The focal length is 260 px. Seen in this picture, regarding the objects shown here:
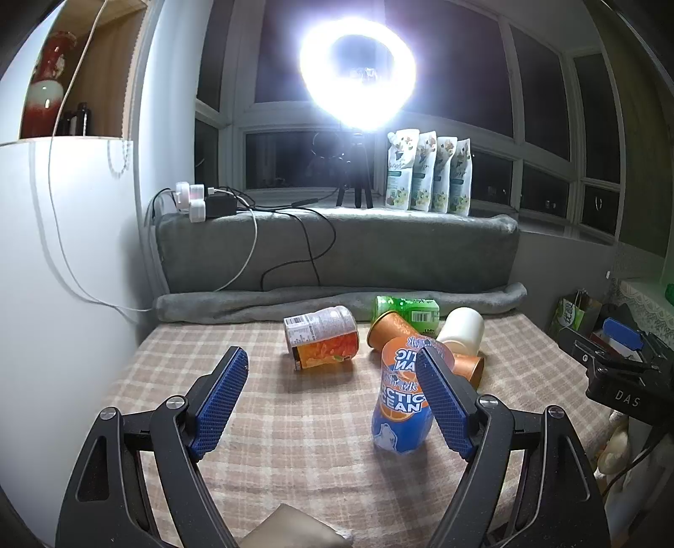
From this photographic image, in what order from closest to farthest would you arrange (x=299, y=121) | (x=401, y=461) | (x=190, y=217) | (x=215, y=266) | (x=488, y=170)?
1. (x=401, y=461)
2. (x=190, y=217)
3. (x=215, y=266)
4. (x=299, y=121)
5. (x=488, y=170)

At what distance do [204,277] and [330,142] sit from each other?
0.95m

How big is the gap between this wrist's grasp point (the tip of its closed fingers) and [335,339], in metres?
0.22

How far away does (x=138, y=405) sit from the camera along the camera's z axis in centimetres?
25.5

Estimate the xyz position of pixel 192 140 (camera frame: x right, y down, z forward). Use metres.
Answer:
(-0.436, -0.437, 0.634)

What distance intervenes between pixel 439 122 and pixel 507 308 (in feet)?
3.47

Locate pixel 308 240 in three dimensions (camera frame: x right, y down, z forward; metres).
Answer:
(-0.045, -0.075, 0.477)

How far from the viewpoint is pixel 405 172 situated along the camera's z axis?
24.01 inches

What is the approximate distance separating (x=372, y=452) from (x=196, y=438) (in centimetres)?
23.9

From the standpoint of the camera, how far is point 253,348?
40.7cm

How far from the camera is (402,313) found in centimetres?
42.9

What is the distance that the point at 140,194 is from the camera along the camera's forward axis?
0.42m

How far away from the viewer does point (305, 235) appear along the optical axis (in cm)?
47.9

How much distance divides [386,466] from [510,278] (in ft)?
1.83

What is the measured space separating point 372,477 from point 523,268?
2.020 feet

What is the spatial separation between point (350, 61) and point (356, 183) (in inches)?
12.93

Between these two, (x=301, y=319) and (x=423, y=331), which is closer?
(x=301, y=319)

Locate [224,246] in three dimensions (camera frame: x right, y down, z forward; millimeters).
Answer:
(-213, -67, 477)

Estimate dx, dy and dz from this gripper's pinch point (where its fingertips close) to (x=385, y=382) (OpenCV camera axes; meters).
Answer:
(0.046, 0.053, 0.078)

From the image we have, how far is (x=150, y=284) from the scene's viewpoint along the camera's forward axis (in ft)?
1.63

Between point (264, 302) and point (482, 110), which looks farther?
point (482, 110)

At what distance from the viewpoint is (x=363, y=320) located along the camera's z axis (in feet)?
1.63

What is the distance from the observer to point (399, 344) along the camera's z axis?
225mm

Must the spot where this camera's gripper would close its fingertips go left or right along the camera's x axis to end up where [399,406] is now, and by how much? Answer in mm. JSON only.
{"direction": "right", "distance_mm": 58}

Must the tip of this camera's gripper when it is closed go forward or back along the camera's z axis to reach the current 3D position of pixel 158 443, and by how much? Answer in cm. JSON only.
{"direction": "back", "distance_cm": 8.0}

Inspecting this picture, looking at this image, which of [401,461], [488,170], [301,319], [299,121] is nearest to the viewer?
[401,461]

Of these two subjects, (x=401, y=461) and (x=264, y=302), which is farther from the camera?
(x=264, y=302)
